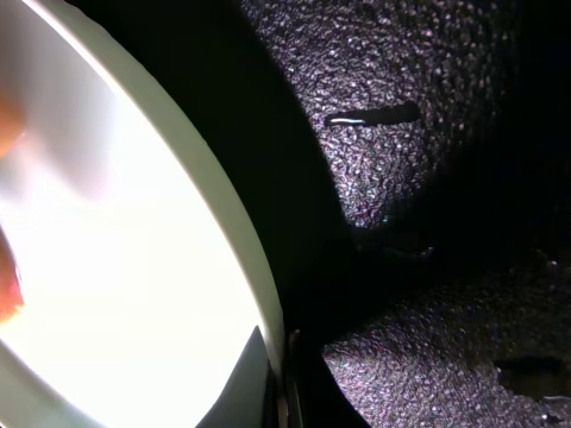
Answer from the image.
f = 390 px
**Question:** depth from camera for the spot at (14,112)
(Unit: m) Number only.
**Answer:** 0.097

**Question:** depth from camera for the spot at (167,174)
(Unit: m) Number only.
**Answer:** 0.088

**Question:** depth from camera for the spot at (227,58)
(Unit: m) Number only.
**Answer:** 0.076

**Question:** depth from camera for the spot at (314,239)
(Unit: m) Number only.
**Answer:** 0.086

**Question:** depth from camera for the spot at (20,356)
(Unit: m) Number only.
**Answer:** 0.165

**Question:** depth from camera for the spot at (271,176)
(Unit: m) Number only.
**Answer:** 0.084

